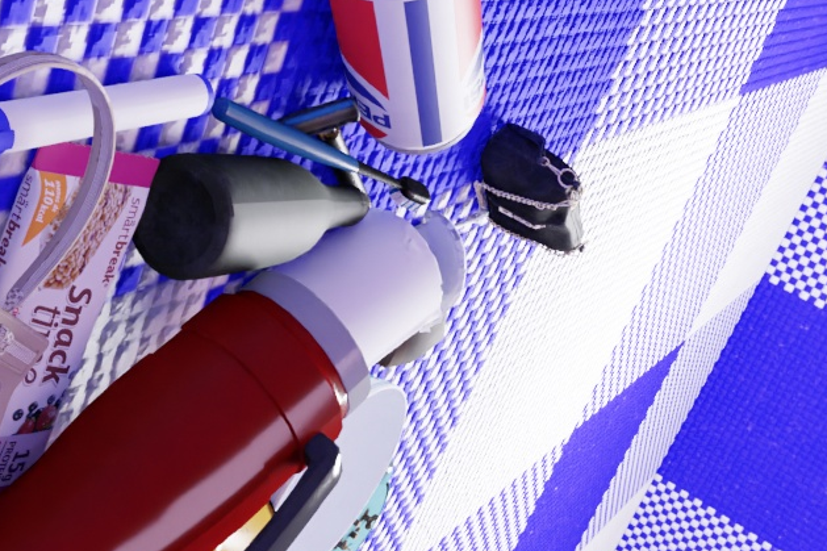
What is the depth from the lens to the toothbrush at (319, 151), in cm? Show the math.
Edge pixels: (211, 107), (430, 195)
Physical size across the line of sight ≈ 11.8 cm
Size in pixels = √((430 - 211)² + (195 - 107)²) = 236 px
Focal length ≈ 1210 px
Depth = focal length · physical size / size in pixels = 1210 · 11.8 / 236 = 60.5 cm
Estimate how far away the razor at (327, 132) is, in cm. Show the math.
Edge pixels: (345, 97), (345, 186)
Physical size across the line of sight ≈ 4.9 cm
Size in pixels = 186 - 97 = 89 px
Depth = focal length · physical size / size in pixels = 1210 · 4.9 / 89 = 66.6 cm
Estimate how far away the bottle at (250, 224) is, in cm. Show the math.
Edge pixels: (141, 213), (366, 213)
Physical size across the line of sight ≈ 10.9 cm
Size in pixels = 366 - 141 = 225 px
Depth = focal length · physical size / size in pixels = 1210 · 10.9 / 225 = 58.6 cm
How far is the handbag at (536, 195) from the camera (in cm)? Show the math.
Edge pixels: (505, 123), (580, 249)
Physical size across the line of sight ≈ 10.4 cm
Size in pixels = √((580 - 505)² + (249 - 123)²) = 147 px
Depth = focal length · physical size / size in pixels = 1210 · 10.4 / 147 = 85.6 cm
